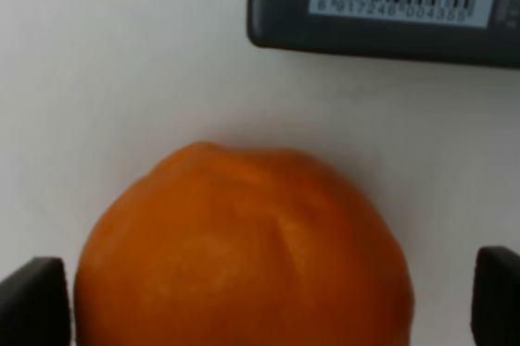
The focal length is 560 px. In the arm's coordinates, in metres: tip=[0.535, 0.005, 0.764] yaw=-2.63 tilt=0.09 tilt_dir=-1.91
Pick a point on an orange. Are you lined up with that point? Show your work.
Orange: at (244, 256)
Going straight down, the gripper lands at: (273, 284)
Gap right in the picture ≈ -0.007 m
Gap up in the picture ≈ 0.012 m
Picture right, in the arm's axes = (cos(yaw), sin(yaw)) = (cos(-2.63), sin(-2.63)) = (-0.872, -0.490)
Picture up, in the arm's axes = (-sin(yaw), cos(yaw)) = (0.490, -0.872)
Move = gap right × picture right + gap up × picture up = -0.007 × (-0.872, -0.490) + 0.012 × (0.490, -0.872) = (0.012, -0.007) m
New position = tip + move = (0.535, 0.005) + (0.012, -0.007) = (0.547, -0.002) m
Distance to move = √(0.012² + (-0.007)²) = 0.014 m
Lined up (within 0.02 m)? 0.014 < 0.02, so yes
